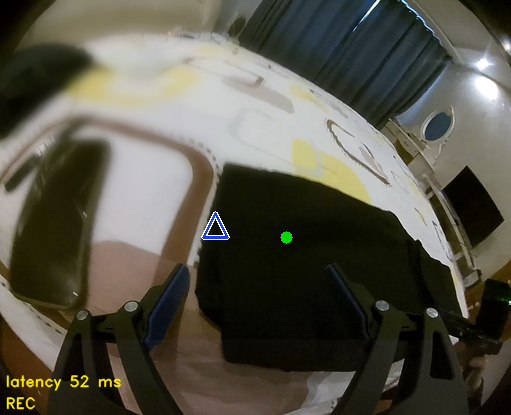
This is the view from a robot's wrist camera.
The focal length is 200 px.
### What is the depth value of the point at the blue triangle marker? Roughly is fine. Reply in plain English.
Around 15 cm.

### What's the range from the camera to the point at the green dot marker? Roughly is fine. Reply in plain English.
15 cm, roughly.

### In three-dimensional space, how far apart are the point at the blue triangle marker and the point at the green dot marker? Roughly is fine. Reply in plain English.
I get 6 cm.

